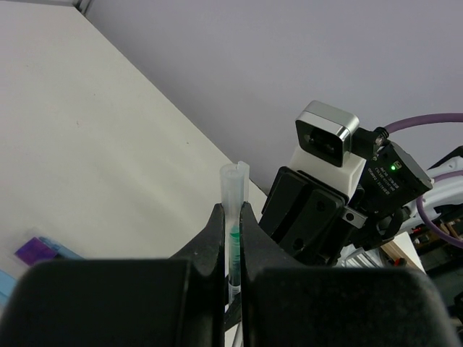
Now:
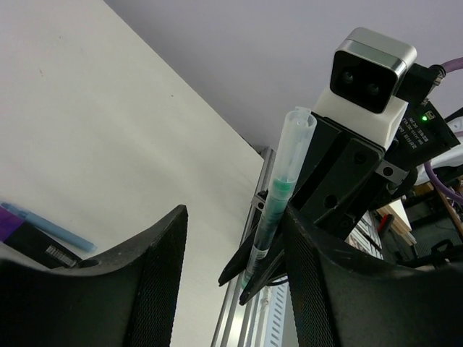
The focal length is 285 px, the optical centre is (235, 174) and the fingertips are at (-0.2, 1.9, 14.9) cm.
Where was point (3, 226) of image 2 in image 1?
[39, 257]
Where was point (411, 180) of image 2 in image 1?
[398, 222]
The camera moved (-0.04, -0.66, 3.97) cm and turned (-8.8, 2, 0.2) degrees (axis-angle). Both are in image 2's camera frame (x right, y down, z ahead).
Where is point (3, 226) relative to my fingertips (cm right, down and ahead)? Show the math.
Match in image 1: (39, 257)
Lens distortion: small
Without the rotation = (39, 257) rotated by (8.8, -2, -0.2) degrees = (31, 213)
Parallax in x = 31 − 3 = 28 px
Pixels from centre = 31 − 235 = -204 px
Depth = (focal length × move right − pixels from centre × move ahead) ÷ parallax = (285 × (-0.04) − (-204) × 3.97) ÷ 28 = (-11.4 − (-809.88)) ÷ 28 = 798.48 ÷ 28 = 28.5 cm
Right of the camera ≈ -23.6 cm
Down from the camera ≈ 5.3 cm
Offset = (right, down, depth) − fingertips = (-23.6, 5.3, 28.5) − (-0.2, 1.9, 14.9) = (-23.4, 3.4, 13.6) cm
Would the fingertips close on that exact spot? no
